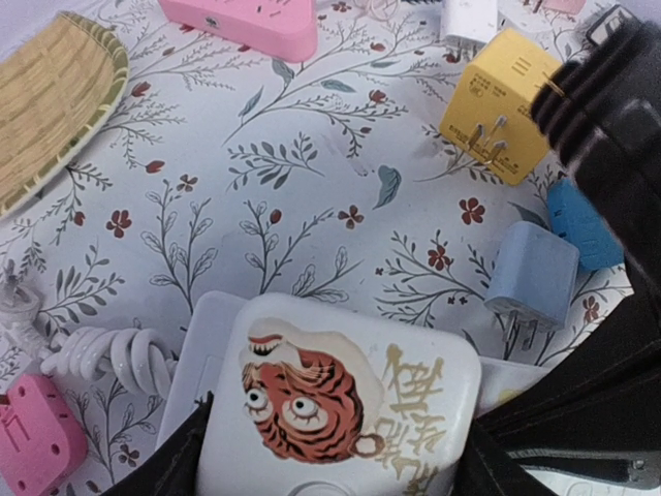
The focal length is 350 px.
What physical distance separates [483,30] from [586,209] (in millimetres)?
146

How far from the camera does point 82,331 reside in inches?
5.80

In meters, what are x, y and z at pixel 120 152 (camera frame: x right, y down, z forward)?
(-0.130, -0.057, 0.191)

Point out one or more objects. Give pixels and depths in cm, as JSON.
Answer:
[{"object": "tiger-printed plug", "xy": [341, 362], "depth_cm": 6.8}]

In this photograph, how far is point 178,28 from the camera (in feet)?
0.773

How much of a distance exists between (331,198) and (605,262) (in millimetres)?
163

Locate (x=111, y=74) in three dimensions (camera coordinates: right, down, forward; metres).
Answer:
(-0.138, -0.107, 0.178)

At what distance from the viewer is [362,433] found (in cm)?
6.4

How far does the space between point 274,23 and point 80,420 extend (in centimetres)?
25.7

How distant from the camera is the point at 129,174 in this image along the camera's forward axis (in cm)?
18.6

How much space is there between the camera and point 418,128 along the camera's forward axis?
20.3 cm

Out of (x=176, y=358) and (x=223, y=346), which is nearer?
(x=223, y=346)

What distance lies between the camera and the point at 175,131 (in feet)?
0.645

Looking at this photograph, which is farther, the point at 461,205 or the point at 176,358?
the point at 461,205

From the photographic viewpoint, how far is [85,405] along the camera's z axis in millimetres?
139

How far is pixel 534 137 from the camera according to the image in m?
0.153

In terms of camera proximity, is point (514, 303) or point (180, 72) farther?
point (180, 72)

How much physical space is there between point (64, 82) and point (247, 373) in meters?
0.275
